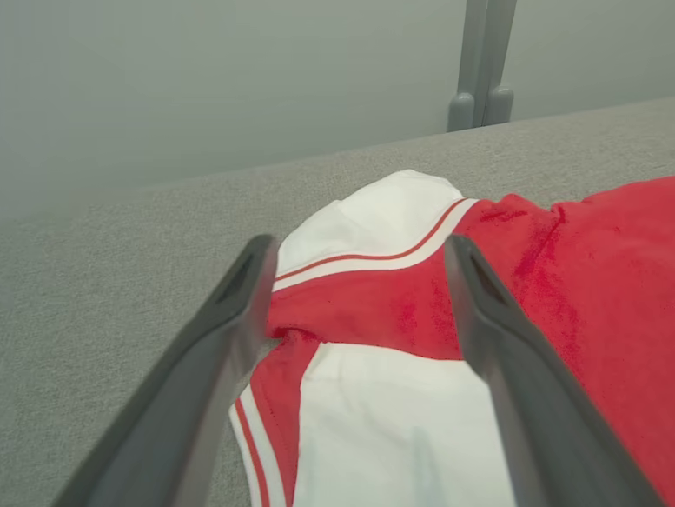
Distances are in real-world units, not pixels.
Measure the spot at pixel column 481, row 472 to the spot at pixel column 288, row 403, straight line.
9.5 cm.
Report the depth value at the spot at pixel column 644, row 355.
21.6 cm.
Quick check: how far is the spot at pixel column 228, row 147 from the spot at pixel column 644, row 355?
59.0 cm.
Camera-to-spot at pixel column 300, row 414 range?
21.5 cm.
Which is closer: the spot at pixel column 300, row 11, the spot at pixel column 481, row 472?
The spot at pixel column 481, row 472.
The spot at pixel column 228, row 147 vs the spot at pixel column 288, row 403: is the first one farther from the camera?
Yes.
